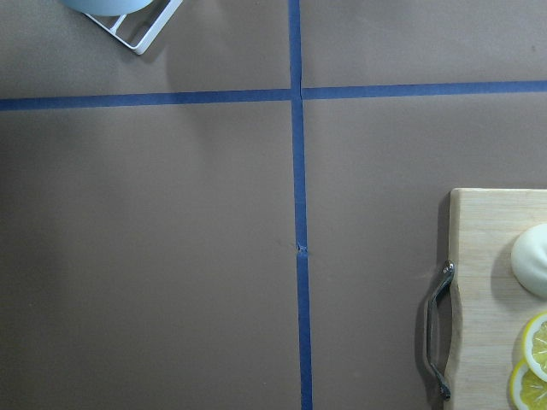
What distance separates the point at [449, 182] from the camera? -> 344 mm
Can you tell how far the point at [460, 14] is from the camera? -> 342 mm
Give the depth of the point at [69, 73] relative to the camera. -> 341 mm
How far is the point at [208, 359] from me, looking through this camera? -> 347 mm
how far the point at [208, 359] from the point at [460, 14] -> 369 mm
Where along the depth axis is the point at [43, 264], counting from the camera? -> 345 mm
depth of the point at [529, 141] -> 344 mm
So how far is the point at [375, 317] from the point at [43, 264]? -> 293 mm
